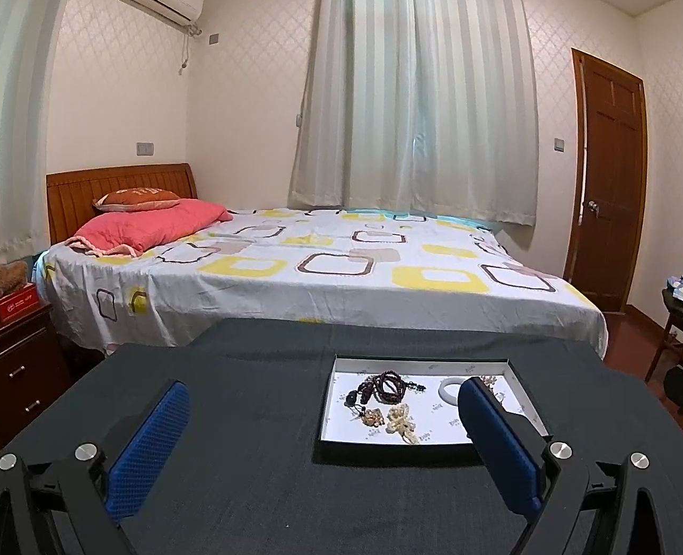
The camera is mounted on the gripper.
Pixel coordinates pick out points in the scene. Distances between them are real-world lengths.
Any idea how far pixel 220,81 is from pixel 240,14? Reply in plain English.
Going straight from pixel 220,81 to pixel 240,14 covers 625 millimeters.
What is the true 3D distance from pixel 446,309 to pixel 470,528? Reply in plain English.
Straight-line distance, pixel 446,309 to pixel 470,528: 557 millimeters.
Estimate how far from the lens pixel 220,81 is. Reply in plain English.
From where the picture was taken, pixel 220,81 is about 2034 millimeters away.
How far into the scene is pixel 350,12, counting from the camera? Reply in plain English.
Relative to the camera, pixel 350,12 sits at a depth of 1745 millimeters.
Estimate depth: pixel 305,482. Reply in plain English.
Looking through the camera, pixel 305,482 is about 339 millimeters away.
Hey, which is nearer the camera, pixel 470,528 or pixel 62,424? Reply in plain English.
Of pixel 470,528 and pixel 62,424, the lower depth value goes to pixel 470,528.
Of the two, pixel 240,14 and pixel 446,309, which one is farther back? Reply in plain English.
Comparing how far pixel 240,14 and pixel 446,309 are from the camera, the farther is pixel 240,14.
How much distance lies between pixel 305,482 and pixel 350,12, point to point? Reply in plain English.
A straight line from pixel 305,482 to pixel 350,12 would be 2545 millimeters long.
